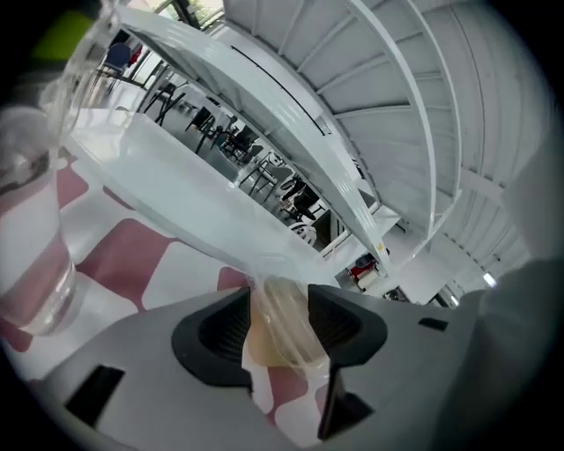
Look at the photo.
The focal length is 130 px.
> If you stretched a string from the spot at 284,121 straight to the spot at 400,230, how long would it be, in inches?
189.3 inches
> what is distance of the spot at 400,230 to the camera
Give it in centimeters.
330.3 centimeters
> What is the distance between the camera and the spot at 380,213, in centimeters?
115.1 centimeters
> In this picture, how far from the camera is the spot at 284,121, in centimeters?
21.6 centimeters
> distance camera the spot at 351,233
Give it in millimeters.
1257 millimeters
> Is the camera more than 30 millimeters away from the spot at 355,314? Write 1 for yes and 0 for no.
1
